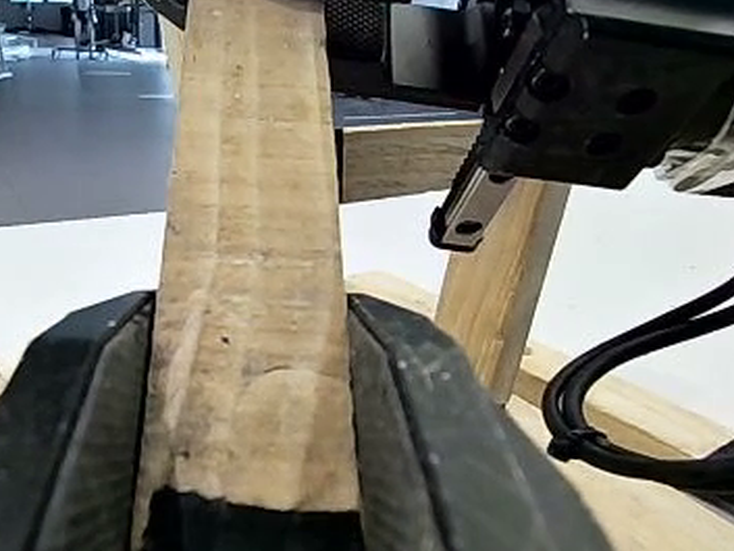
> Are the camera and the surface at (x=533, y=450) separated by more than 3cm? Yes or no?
yes
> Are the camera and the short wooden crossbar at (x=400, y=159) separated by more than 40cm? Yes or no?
no
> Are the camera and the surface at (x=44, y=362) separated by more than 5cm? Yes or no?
yes
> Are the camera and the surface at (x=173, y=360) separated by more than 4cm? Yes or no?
yes
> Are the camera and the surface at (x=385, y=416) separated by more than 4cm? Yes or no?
yes
